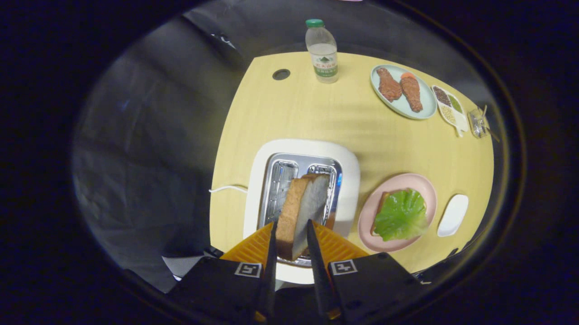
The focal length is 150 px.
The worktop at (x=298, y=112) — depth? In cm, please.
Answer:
About 35.9 cm.
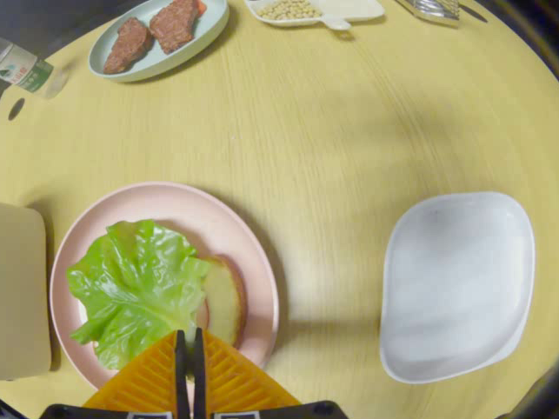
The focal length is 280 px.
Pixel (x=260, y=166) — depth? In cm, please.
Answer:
About 23.2 cm.
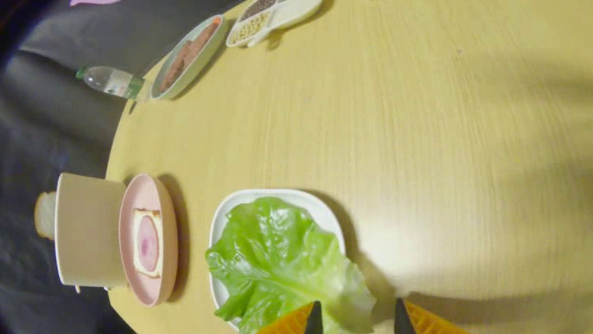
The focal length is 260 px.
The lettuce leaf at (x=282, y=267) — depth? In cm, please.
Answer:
About 18.5 cm.
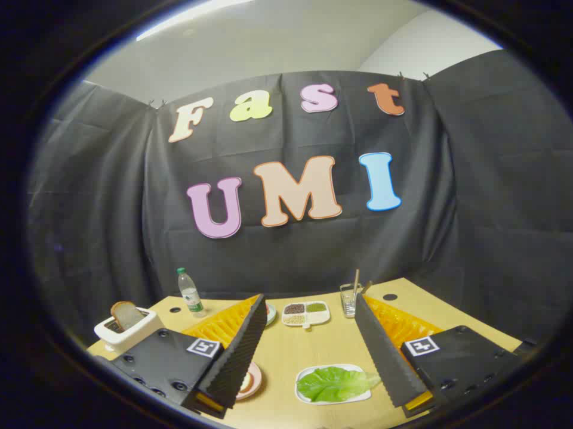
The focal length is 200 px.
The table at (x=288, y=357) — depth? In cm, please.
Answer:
About 37.4 cm.
